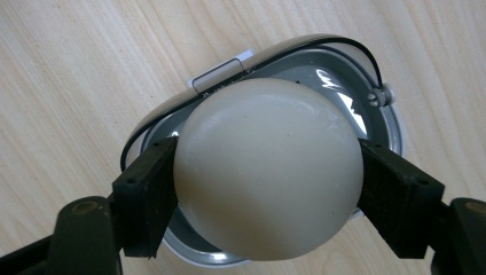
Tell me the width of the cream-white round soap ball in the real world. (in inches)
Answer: around 2.5 in
